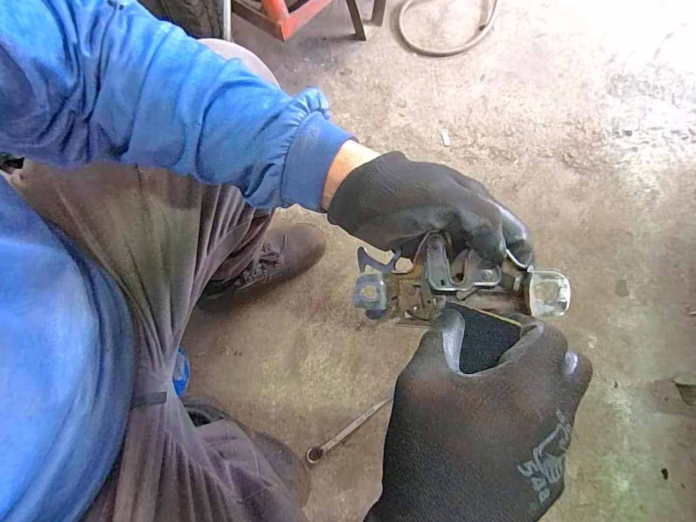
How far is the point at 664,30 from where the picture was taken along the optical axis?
104.1 cm

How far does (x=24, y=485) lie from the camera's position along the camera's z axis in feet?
0.824

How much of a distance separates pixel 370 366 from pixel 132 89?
0.637 meters

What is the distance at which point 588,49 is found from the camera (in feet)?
3.306

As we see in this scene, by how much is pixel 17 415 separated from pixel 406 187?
30.6 cm

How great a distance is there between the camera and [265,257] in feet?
2.333

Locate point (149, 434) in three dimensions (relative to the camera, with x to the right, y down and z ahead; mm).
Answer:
(-199, 175, 358)

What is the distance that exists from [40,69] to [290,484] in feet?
2.169

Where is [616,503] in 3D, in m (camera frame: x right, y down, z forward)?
(0.520, 0.471, 0.690)

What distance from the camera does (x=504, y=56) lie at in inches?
39.40

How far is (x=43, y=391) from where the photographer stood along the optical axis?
0.852 ft

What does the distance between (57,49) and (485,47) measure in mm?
1063

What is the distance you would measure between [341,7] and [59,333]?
3.699 ft

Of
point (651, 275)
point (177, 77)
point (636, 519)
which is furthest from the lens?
point (651, 275)

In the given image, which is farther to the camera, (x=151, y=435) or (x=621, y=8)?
(x=621, y=8)

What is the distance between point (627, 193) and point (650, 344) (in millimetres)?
368

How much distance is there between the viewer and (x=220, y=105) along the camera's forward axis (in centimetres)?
26.2

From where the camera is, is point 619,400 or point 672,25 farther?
point 672,25

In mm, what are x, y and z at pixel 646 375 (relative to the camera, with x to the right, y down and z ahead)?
(637, 246, 759)

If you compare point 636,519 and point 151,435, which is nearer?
point 151,435

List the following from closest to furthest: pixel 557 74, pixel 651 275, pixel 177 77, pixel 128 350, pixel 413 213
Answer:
1. pixel 413 213
2. pixel 177 77
3. pixel 128 350
4. pixel 651 275
5. pixel 557 74

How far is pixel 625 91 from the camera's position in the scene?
3.189 ft

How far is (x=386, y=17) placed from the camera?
3.518ft
